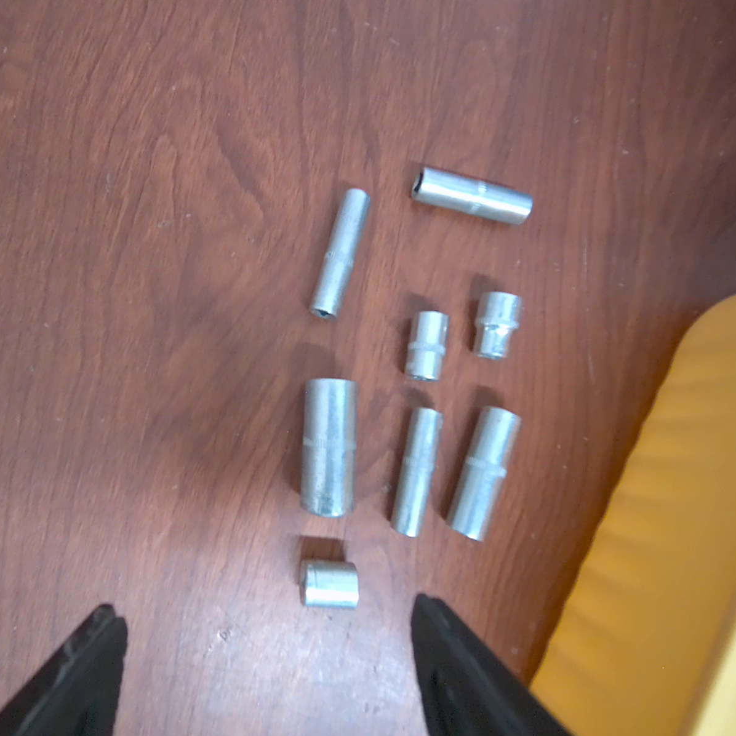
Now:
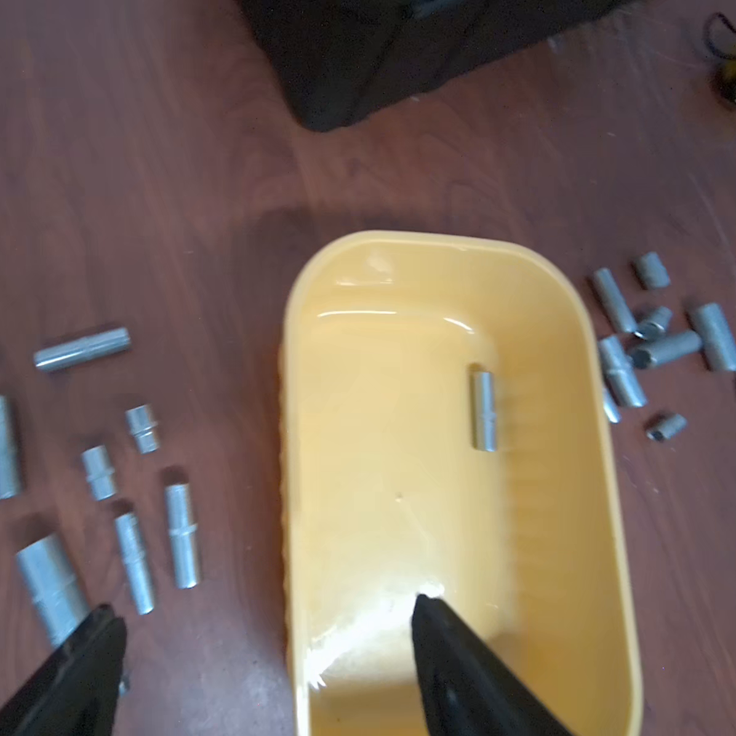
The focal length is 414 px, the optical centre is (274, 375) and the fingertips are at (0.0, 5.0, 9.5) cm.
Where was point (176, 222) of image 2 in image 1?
[626, 107]
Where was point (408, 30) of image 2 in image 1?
out of view
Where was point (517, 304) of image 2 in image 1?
out of view
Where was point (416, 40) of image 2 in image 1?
out of view
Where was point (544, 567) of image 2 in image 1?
out of view
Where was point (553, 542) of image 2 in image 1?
out of view
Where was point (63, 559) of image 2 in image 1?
[353, 417]
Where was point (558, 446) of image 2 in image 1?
out of view
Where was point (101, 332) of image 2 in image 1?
[499, 187]
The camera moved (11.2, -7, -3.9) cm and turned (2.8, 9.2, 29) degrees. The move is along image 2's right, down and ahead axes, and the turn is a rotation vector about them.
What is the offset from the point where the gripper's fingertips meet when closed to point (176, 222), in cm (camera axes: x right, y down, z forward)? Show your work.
Match in image 1: (626, 107)
Lens distortion: small
Without the rotation = (626, 107) rotated by (-2.8, -9.2, -29) degrees = (376, 51)
Shift in x = 376 − 176 = 200 px
Pixels from centre = 376 − 274 = 102 px
Depth = (focal length × move right − pixels from centre × move ahead) ÷ shift = (414 × 11.2 − 102 × (-3.9)) ÷ 200 = (4636.8 − (-397.8)) ÷ 200 = 5034.6 ÷ 200 = 25.2 cm
Right of the camera ≈ -6.0 cm
Down from the camera ≈ -8.7 cm
From the fingertips = (right, down, depth) − fingertips = (-6.0, -8.7, 25.2) − (0.0, 5.0, 9.5) = (-6.0, -13.7, 15.7) cm
Would closing now pinch that exact spot? no
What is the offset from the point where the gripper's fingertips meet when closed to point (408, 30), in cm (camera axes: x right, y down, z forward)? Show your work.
Match in image 1: out of view, so can't triangulate
Depth by eye ≈ 20.9 cm
Right of the camera ≈ 6.8 cm
Down from the camera ≈ -16.4 cm
From the fingertips = (right, down, depth) − fingertips = (6.8, -16.4, 20.9) − (0.0, 5.0, 9.5) = (6.8, -21.4, 11.4) cm
Would closing now pinch that exact spot? no
